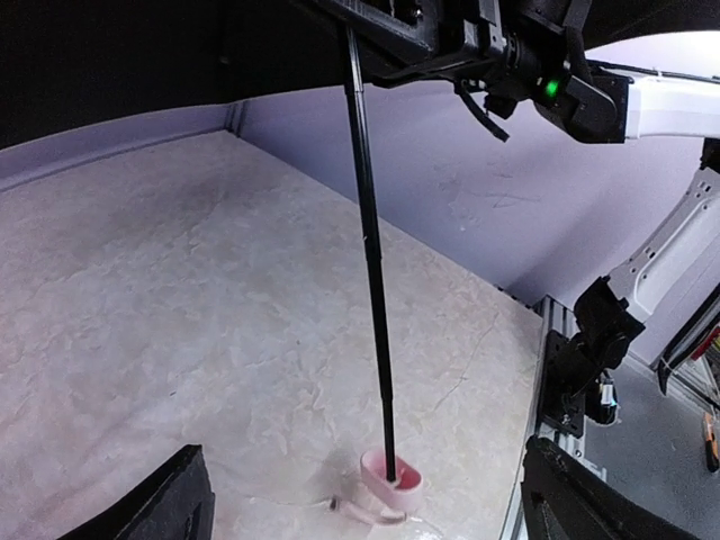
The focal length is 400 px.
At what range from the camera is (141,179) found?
516 mm

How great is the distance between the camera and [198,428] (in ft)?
0.924

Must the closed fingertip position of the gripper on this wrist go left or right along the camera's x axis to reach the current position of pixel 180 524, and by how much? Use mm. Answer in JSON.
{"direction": "left", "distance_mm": 45}

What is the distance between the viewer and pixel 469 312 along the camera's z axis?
1.791ft

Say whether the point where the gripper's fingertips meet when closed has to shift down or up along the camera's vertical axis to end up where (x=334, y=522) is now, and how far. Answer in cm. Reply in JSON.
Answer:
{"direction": "down", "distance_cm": 14.0}

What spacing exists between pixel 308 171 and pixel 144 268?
46.7 centimetres

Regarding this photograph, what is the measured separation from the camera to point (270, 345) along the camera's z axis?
1.240 ft

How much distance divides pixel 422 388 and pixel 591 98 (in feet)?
1.039

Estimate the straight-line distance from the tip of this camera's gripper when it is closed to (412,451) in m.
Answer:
0.271

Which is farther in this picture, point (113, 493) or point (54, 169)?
point (54, 169)

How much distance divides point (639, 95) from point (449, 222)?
18.87 inches

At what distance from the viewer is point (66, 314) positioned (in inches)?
11.97

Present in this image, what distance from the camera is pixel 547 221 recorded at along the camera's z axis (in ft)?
2.075

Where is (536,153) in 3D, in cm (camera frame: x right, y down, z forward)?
(28.8, -19.3, 59.3)

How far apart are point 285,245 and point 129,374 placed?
0.271 m

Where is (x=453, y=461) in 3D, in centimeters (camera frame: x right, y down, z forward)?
(8.8, 18.1, 34.0)

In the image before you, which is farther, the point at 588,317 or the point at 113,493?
the point at 588,317

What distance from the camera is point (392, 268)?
564 mm

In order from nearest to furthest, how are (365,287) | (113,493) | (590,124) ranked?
(113,493) → (590,124) → (365,287)

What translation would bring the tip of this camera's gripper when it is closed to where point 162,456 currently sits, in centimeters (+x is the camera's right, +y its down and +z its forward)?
(-15.0, 8.8, 15.6)

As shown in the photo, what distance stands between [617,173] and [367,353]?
49.8 cm

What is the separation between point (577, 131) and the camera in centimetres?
26.5

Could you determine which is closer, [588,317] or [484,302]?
[588,317]

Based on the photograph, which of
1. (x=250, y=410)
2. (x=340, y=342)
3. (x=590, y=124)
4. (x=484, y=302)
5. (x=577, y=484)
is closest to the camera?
(x=577, y=484)

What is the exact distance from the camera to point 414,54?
196 millimetres

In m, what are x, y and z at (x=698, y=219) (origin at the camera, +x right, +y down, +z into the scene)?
(0.376, -0.057, 0.329)

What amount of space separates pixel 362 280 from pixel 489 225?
295 mm
